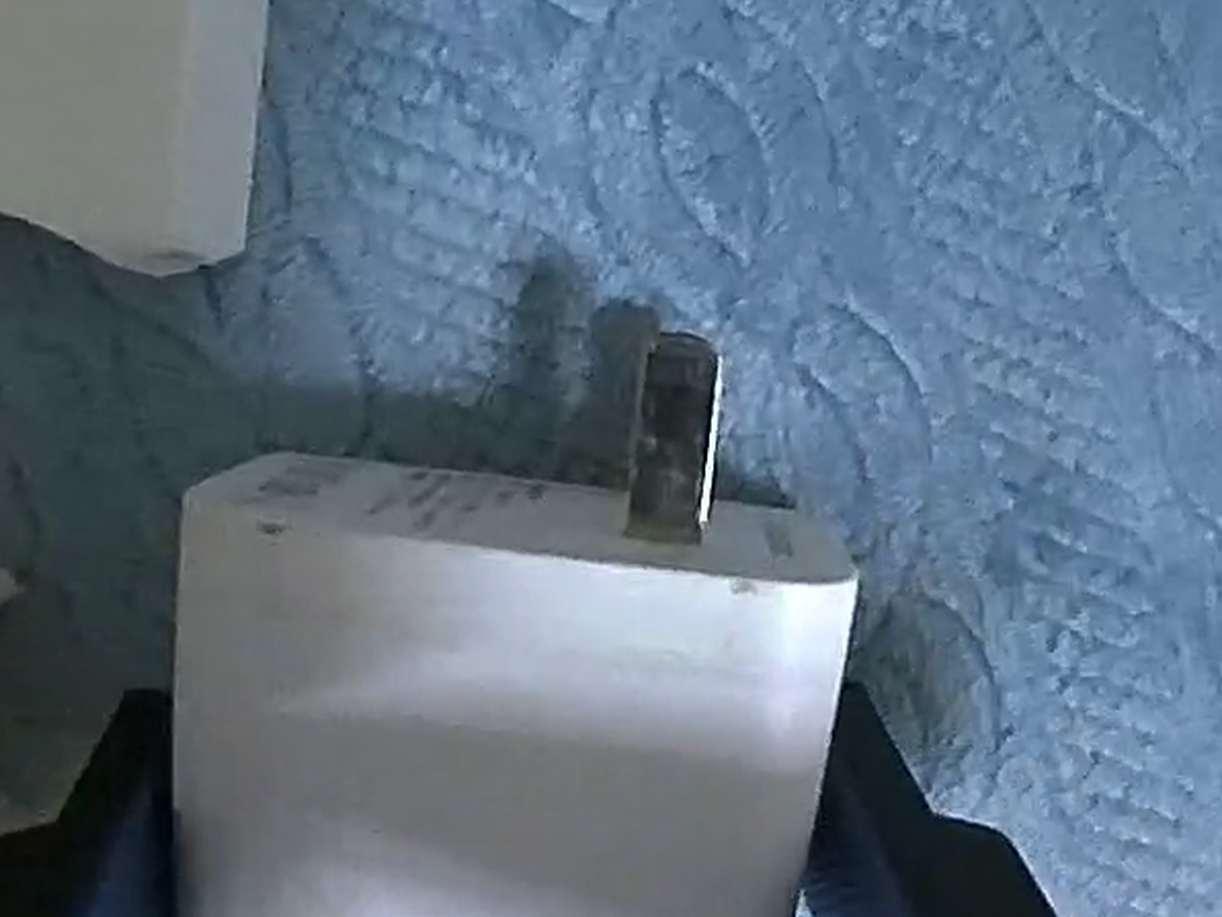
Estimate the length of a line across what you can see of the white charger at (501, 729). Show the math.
Actual span ≈ 5.0 cm
Opposite edges: (178, 682), (819, 776)
Apparent span = √((819 - 178)² + (776 - 682)²) = 648 px
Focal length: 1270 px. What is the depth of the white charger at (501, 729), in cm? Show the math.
Depth = focal length · actual span / apparent span = 1270 · 5.0 / 648 = 9.8 cm
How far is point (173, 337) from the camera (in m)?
0.119
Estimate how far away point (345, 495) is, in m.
0.102
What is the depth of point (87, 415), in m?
0.121
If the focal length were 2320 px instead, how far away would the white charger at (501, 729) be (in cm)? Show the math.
Depth = focal length · actual span / apparent span = 2320 · 5.0 / 648 = 17.9 cm
